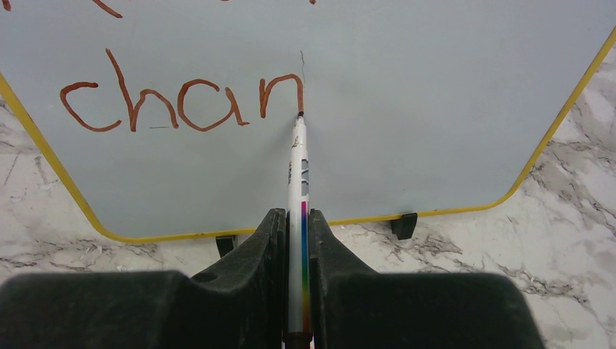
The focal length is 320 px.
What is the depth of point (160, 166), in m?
0.208
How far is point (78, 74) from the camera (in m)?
0.161
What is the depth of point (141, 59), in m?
0.161
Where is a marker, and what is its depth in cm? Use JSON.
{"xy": [298, 329], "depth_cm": 10.0}
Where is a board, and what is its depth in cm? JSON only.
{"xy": [157, 89], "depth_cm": 17.3}
